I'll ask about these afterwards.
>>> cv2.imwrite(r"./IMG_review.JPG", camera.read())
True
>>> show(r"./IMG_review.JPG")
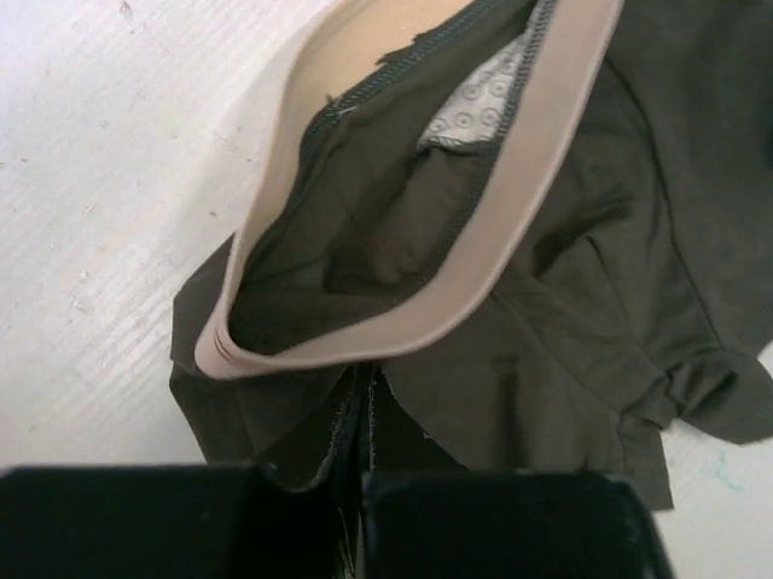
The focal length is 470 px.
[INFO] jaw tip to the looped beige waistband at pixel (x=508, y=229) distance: 67 millimetres.
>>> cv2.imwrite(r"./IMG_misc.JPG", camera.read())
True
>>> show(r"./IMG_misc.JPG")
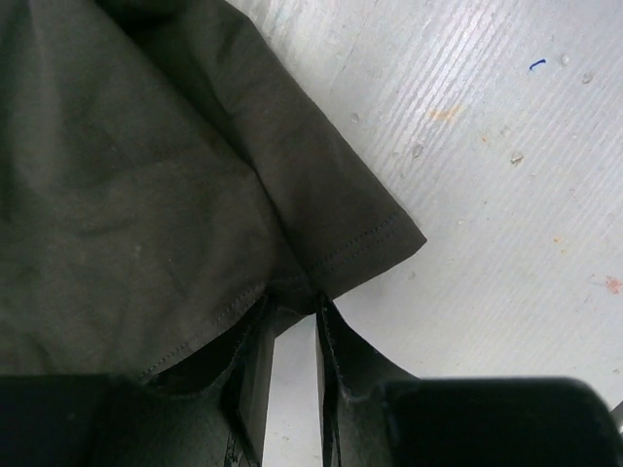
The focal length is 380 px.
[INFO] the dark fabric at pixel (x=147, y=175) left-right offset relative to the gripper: 52 millimetres left.
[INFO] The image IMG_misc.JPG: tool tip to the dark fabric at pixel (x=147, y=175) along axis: 25 millimetres.
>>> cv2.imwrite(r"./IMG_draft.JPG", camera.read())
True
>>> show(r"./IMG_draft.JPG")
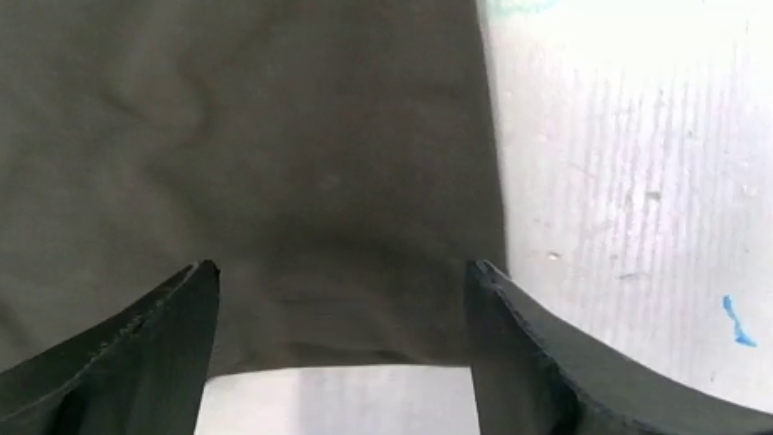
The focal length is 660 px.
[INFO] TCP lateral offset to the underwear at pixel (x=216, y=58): 39 millimetres left.
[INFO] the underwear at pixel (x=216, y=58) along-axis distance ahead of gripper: 70 millimetres.
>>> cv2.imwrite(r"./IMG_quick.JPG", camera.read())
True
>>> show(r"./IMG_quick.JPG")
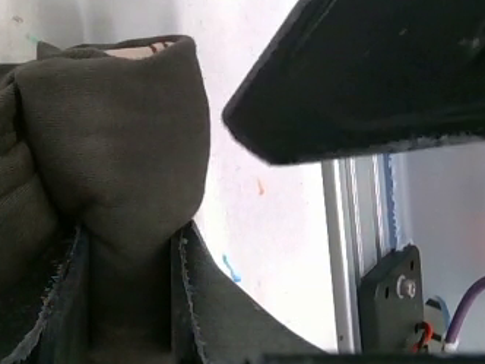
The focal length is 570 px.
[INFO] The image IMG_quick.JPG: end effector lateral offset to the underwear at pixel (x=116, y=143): 3 millimetres left.
